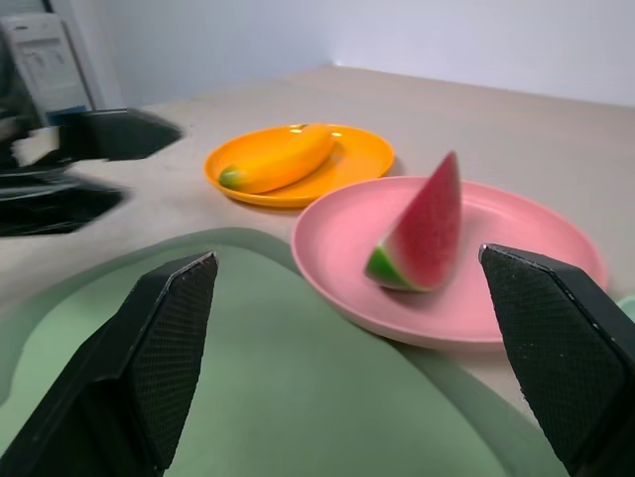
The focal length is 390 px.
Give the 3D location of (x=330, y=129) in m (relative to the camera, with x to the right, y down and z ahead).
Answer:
(0.020, -0.121, 0.439)

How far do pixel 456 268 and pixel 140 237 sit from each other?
0.846 ft

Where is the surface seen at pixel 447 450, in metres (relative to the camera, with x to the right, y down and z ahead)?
(0.058, 0.092, 0.168)

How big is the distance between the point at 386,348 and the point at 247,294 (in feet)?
0.315

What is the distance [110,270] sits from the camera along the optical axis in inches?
11.70

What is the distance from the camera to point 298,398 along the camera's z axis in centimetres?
19.4

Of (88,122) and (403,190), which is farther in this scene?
(403,190)

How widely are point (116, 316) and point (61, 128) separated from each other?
0.621 ft

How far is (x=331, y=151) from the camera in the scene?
45.8 cm

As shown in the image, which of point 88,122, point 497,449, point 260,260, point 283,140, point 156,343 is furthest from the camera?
point 283,140

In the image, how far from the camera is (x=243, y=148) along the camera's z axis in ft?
1.514

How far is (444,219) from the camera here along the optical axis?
0.259 metres

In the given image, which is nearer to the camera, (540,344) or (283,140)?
(540,344)

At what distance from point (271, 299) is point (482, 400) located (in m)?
0.132

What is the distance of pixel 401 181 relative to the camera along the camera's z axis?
1.148ft

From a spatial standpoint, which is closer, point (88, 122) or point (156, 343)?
point (156, 343)

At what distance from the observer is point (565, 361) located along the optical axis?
0.230 ft

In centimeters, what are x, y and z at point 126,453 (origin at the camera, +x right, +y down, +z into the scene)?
(-3.0, 3.4, 6.2)

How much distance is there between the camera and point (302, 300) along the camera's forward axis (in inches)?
9.85

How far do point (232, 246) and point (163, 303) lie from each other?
24.1 cm

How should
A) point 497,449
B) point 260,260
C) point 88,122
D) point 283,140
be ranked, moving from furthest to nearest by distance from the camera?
point 283,140, point 260,260, point 88,122, point 497,449

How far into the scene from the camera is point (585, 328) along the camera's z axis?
6.5 cm

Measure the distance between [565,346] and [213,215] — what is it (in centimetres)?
32.5
